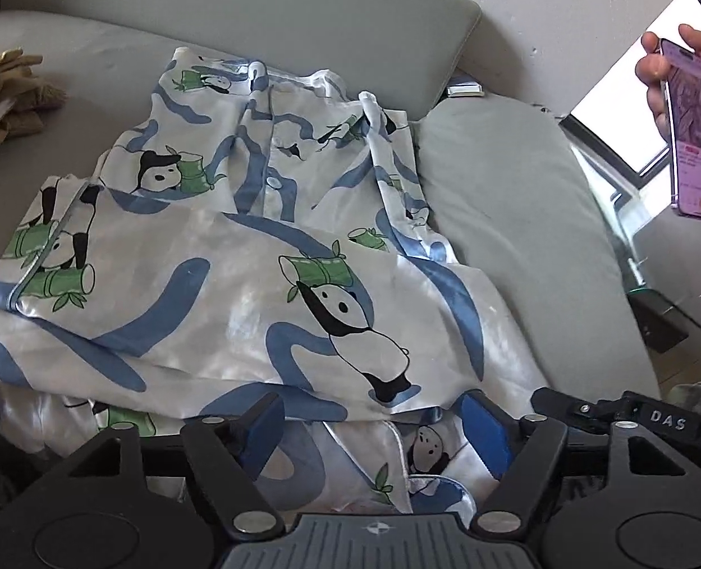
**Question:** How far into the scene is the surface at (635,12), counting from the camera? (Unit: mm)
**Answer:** 585 mm

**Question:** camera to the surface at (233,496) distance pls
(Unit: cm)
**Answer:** 6.5 cm

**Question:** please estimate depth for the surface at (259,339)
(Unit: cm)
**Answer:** 25.6 cm

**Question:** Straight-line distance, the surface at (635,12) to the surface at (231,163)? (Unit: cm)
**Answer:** 87.4 cm

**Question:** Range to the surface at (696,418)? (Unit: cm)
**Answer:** 15.3 cm

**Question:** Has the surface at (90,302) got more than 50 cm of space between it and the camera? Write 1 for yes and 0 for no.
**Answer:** 0

